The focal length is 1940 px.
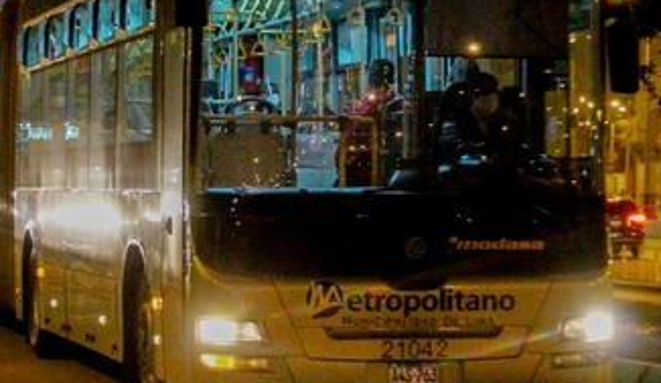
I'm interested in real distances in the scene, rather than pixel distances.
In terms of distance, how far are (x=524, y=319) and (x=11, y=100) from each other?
9.73 metres

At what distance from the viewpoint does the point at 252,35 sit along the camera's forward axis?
12653 mm

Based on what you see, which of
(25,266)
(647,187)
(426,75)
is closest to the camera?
(426,75)

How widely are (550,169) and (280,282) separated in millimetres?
1985

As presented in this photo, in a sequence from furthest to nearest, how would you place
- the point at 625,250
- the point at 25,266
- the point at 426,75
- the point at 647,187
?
the point at 647,187, the point at 625,250, the point at 25,266, the point at 426,75

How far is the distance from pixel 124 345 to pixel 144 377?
2.18ft

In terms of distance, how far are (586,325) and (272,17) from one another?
118 inches

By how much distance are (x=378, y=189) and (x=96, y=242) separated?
432 cm

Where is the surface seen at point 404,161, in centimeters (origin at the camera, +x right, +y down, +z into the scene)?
(49, -20, 1279)

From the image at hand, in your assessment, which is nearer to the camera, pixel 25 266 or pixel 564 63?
pixel 564 63

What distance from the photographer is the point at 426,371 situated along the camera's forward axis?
1288 cm

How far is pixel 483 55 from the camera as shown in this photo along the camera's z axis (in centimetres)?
1275

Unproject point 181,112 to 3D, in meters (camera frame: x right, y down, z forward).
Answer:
(-1.00, -0.53, 13.03)

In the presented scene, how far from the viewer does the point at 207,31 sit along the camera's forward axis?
12.9 m

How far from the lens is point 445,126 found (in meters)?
12.8

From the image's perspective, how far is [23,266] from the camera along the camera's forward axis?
798 inches

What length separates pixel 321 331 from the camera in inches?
501

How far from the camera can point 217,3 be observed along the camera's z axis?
1281 cm

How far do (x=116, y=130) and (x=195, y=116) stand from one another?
2864 mm

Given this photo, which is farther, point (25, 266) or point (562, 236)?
point (25, 266)

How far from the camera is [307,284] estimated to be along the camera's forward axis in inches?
501

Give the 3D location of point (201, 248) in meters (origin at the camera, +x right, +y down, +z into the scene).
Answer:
(-0.85, 0.37, 12.80)
